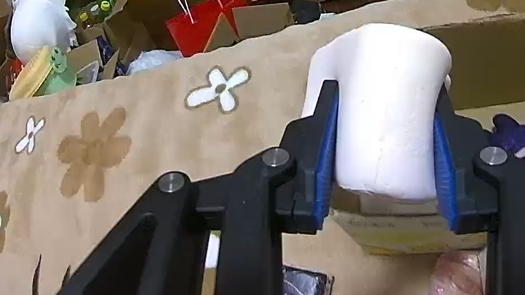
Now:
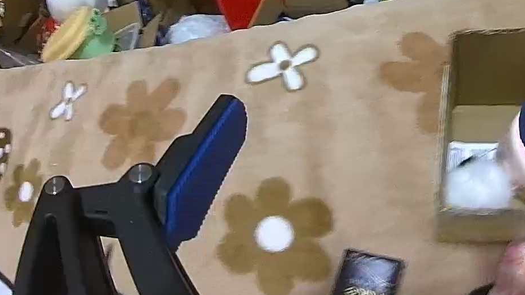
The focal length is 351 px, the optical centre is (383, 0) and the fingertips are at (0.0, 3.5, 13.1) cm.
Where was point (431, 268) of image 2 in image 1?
[359, 282]
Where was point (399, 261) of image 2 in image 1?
[322, 274]
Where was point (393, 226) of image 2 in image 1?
[318, 239]
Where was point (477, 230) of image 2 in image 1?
[396, 240]
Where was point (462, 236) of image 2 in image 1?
[386, 248]
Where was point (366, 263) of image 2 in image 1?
[288, 277]
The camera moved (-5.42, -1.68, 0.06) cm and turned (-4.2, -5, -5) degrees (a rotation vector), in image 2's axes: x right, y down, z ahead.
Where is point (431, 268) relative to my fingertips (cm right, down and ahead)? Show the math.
Same point in image 1: (359, 282)
Lens distortion: too large to triangulate
Depth ≈ 21.6 cm
Right of the camera ≈ 3.8 cm
Down from the camera ≈ 21.3 cm
Offset = (right, down, depth) − fingertips = (3.8, 21.3, 21.6) − (0.0, 3.5, 13.1) = (3.8, 17.8, 8.5) cm
Between the fingers? no
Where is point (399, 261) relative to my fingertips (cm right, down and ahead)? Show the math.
Same point in image 1: (322, 274)
Lens distortion: too large to triangulate
Depth ≈ 20.9 cm
Right of the camera ≈ 1.2 cm
Down from the camera ≈ 19.5 cm
Offset = (right, down, depth) − fingertips = (1.2, 19.5, 20.9) − (0.0, 3.5, 13.1) = (1.2, 16.0, 7.8) cm
Between the fingers? no
